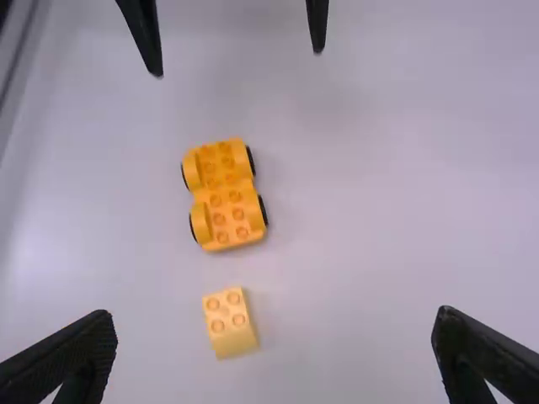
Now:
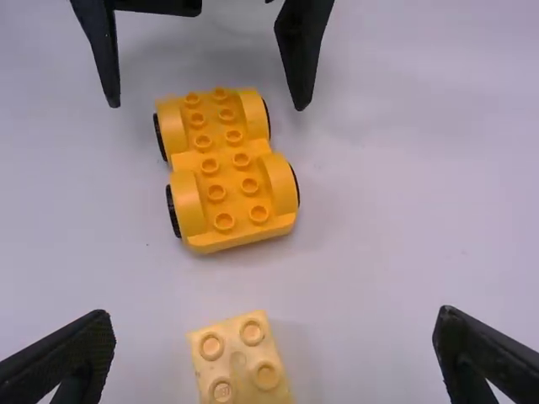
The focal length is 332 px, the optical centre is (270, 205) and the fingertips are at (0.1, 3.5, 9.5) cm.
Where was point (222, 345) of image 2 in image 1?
[218, 304]
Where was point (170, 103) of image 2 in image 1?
[190, 155]
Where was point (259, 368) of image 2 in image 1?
[236, 316]
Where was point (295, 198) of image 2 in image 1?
[261, 224]
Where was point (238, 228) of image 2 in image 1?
[229, 240]
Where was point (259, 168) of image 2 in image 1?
[243, 201]
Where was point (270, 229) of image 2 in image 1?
[249, 239]
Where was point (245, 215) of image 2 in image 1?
[233, 232]
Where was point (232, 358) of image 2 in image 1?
[222, 310]
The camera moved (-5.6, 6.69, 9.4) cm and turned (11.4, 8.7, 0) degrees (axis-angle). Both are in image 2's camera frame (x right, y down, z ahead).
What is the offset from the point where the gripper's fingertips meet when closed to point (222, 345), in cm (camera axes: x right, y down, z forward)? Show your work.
Same point in image 1: (218, 304)
Lens distortion: small
Without the rotation = (218, 304) rotated by (-11.4, -8.7, 0) degrees = (157, 387)
Disparity in x = 157 − 222 = -65 px
Pixels from centre = 157 − 270 = -113 px
Depth = (focal length × move right − pixels from centre × move ahead) ÷ disparity = (332 × (-5.6) − (-113) × 9.4) ÷ (-65) = (-1859.2 − (-1062.2)) ÷ (-65) = -797 ÷ (-65) = 12.3 cm
Right of the camera = (x − centre x) × depth ÷ focal length = (222 − 270) × 12.3 ÷ 332 = -1.8 cm
Down from the camera = (y − centre y) × depth ÷ focal length = (345 − 205) × 12.3 ÷ 332 = 5.2 cm
Offset = (right, down, depth) − fingertips = (-1.8, 5.2, 12.3) − (0.1, 3.5, 9.5) = (-1.9, 1.7, 2.8) cm
Between the fingers? no
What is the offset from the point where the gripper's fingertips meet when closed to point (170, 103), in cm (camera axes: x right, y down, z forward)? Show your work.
Same point in image 1: (190, 155)
Lens distortion: small
Without the rotation = (190, 155) rotated by (-11.4, -8.7, 0) degrees = (135, 221)
Disparity in y = 221 − 103 = 118 px
Pixels from centre = 221 − 205 = 16 px
Depth = (focal length × move down − pixels from centre × move ahead) ÷ disparity = (332 × 6.69 − 16 × 9.4) ÷ 118 = (2221.08 − 150.4) ÷ 118 = 2070.68 ÷ 118 = 17.5 cm
Right of the camera = (x − centre x) × depth ÷ focal length = (170 − 270) × 17.5 ÷ 332 = -5.3 cm
Down from the camera = (y − centre y) × depth ÷ focal length = (103 − 205) × 17.5 ÷ 332 = -5.4 cm
Offset = (right, down, depth) − fingertips = (-5.3, -5.4, 17.5) − (0.1, 3.5, 9.5) = (-5.4, -8.9, 8.0) cm
Between the fingers? no
